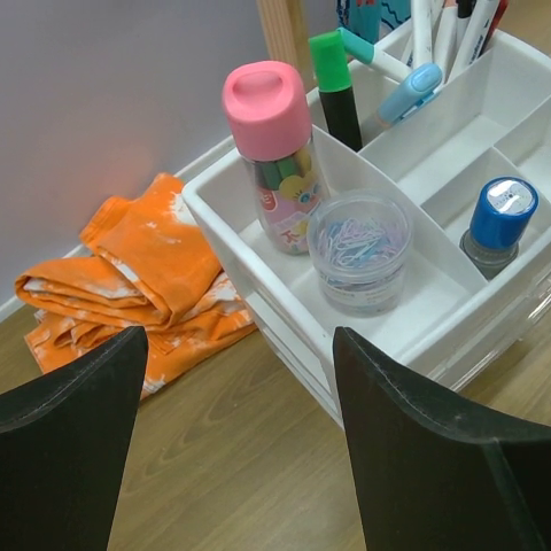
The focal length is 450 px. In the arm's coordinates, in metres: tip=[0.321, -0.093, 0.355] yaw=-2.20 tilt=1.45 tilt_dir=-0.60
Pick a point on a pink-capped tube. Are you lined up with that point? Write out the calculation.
Pink-capped tube: at (272, 148)
Where the gripper would land if it went straight down: (339, 487)
Error right in the image ≈ 0.009 m, ignoring height (the point only appears left of the landing spot because of the viewpoint)
Error up in the image ≈ 0.117 m
Image right, in the arm's axes = (cos(yaw), sin(yaw)) = (cos(-2.20), sin(-2.20)) = (-0.589, -0.808)
Image up, in the arm's axes = (-sin(yaw), cos(yaw)) = (0.808, -0.589)
Move = error right × image right + error up × image up = 0.009 × (-0.589, -0.808) + 0.117 × (0.808, -0.589) = (0.089, -0.076) m
Goal = tip + move = (0.321, -0.093) + (0.089, -0.076) = (0.410, -0.169) m
Length of the move = √(0.089² + (-0.076)²) = 0.117 m
Lined up (within 0.02 m)? 0.117 ≥ 0.02, so no
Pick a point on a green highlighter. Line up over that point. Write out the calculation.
Green highlighter: at (334, 87)
Where the gripper would land if it went straight down: (339, 487)
Error right in the image ≈ 0.046 m
Error up in the image ≈ 0.190 m
Image right, in the arm's axes = (cos(yaw), sin(yaw)) = (cos(-2.20), sin(-2.20)) = (-0.589, -0.808)
Image up, in the arm's axes = (-sin(yaw), cos(yaw)) = (0.808, -0.589)
Move = error right × image right + error up × image up = 0.046 × (-0.589, -0.808) + 0.190 × (0.808, -0.589) = (0.126, -0.149) m
Goal = tip + move = (0.321, -0.093) + (0.126, -0.149) = (0.447, -0.242) m
Length of the move = √(0.126² + (-0.149)²) = 0.195 m
Already lined up (within 0.02 m)? 0.195 ≥ 0.02, so no
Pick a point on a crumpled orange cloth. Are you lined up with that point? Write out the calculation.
Crumpled orange cloth: at (134, 272)
Where the gripper would land if it went straight down: (339, 487)
Error right in the image ≈ -0.197 m
Error up in the image ≈ 0.216 m
Image right, in the arm's axes = (cos(yaw), sin(yaw)) = (cos(-2.20), sin(-2.20)) = (-0.589, -0.808)
Image up, in the arm's axes = (-sin(yaw), cos(yaw)) = (0.808, -0.589)
Move = error right × image right + error up × image up = -0.197 × (-0.589, -0.808) + 0.216 × (0.808, -0.589) = (0.291, 0.032) m
Goal = tip + move = (0.321, -0.093) + (0.291, 0.032) = (0.612, -0.061) m
Length of the move = √(0.291² + 0.032²) = 0.293 m
Lined up (within 0.02 m)? 0.293 ≥ 0.02, so no
